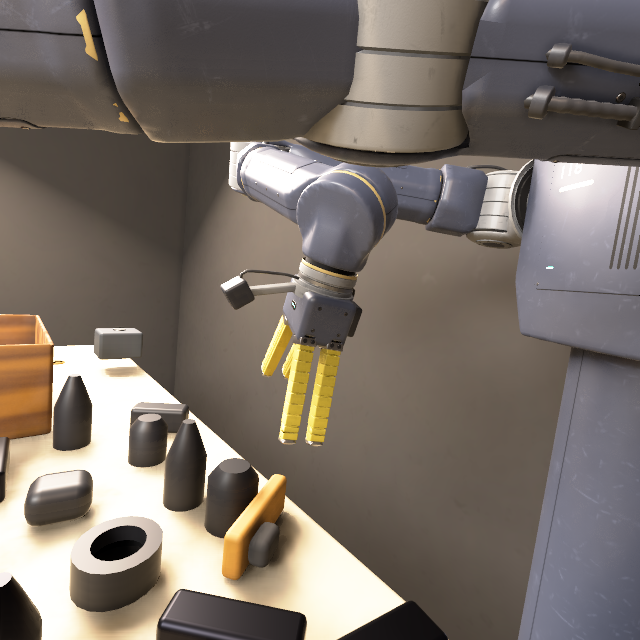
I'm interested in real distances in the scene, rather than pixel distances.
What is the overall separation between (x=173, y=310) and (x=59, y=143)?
1.172 metres

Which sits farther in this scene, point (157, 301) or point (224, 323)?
point (157, 301)

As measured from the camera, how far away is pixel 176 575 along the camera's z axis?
0.449 metres

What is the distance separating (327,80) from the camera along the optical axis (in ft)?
0.510

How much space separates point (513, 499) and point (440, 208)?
76.5cm

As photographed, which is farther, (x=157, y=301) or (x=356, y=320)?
(x=157, y=301)

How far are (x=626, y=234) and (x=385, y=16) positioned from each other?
0.411 meters

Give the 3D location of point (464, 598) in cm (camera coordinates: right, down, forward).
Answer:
(40.2, 77.5, 102.4)

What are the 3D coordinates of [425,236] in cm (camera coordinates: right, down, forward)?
(32.4, -25.6, 113.0)

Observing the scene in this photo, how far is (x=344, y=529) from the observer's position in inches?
54.43

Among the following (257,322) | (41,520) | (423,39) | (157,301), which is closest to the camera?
(423,39)

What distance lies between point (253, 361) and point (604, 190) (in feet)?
5.411

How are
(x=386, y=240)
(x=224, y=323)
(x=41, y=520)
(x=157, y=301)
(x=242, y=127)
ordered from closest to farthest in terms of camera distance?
(x=242, y=127) < (x=41, y=520) < (x=386, y=240) < (x=224, y=323) < (x=157, y=301)

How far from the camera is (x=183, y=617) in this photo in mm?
345

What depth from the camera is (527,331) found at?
1.748 ft

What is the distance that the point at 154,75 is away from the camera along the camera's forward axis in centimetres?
13.7

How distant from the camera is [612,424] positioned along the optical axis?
17.43 inches

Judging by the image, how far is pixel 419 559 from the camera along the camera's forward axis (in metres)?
1.135

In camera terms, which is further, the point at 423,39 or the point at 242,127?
the point at 242,127

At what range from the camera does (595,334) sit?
0.433 metres

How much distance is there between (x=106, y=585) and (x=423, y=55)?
0.530 metres

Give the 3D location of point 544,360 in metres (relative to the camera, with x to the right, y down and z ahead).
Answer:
(0.536, 0.097, 0.879)

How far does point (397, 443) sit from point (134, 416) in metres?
0.793
